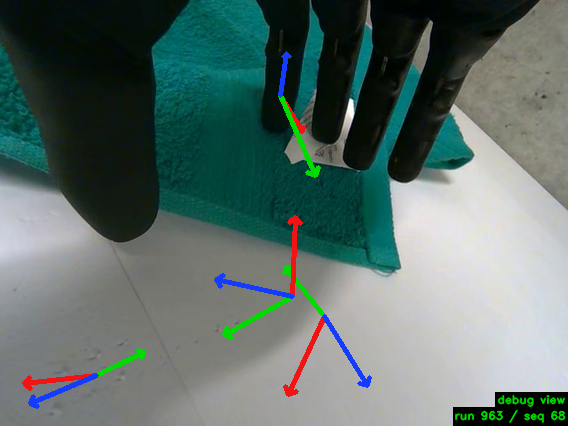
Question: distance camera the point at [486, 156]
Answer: Approximately 43.7 cm.

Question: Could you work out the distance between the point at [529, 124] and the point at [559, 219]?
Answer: Estimated: 13.9 cm.

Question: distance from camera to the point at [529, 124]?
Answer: That's 47.4 cm.

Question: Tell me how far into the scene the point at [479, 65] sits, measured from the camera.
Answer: Looks like 49.7 cm.

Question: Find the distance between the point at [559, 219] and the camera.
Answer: Close to 42.1 cm.

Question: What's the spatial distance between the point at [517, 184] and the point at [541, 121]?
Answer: Just about 10.9 cm.

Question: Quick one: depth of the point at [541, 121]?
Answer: 46.4 cm.

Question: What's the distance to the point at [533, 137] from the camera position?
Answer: Close to 47.3 cm.

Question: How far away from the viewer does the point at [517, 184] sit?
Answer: I'd estimate 43.1 cm.

